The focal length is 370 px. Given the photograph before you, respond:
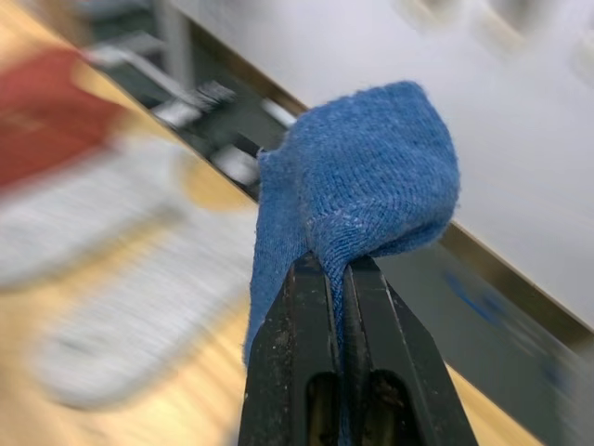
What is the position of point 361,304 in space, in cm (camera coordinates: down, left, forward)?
(1.7, -1.2, 7.1)

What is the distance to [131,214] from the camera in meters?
0.308

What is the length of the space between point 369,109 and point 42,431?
0.260 meters

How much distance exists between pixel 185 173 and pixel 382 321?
304mm

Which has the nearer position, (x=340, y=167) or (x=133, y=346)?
(x=340, y=167)

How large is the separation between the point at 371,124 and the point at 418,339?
0.207 feet

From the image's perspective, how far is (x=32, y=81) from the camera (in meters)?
0.372

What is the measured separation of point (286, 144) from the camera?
0.410 feet

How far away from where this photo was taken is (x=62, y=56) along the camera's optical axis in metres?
0.397

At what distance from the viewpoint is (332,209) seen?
0.303 feet

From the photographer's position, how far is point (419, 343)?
2.60 inches

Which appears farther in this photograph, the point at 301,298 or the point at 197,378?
the point at 197,378

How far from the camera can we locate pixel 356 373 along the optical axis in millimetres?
64

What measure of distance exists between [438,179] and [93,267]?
0.898ft

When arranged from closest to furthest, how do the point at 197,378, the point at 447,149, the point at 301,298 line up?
the point at 301,298, the point at 447,149, the point at 197,378

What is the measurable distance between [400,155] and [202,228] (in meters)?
0.243

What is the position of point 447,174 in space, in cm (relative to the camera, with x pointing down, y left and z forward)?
(-1.2, -4.1, 9.8)

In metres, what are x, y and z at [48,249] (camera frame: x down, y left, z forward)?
(0.023, 0.194, 0.279)

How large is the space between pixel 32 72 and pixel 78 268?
9.69 inches

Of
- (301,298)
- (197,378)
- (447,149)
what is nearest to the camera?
(301,298)

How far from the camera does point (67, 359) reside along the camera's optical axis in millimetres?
239

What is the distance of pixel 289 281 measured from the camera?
0.082 meters

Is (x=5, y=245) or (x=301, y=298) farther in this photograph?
(x=5, y=245)
